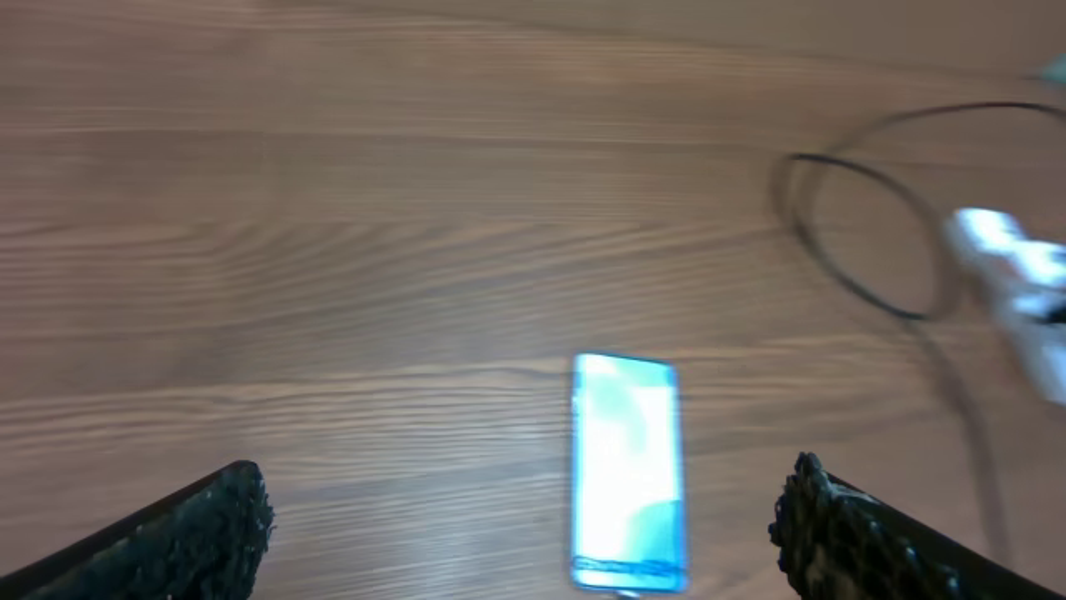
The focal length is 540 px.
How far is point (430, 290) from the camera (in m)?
0.405
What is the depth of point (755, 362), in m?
0.449
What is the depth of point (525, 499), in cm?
35.6
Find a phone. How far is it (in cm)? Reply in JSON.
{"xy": [627, 544], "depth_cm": 35.1}
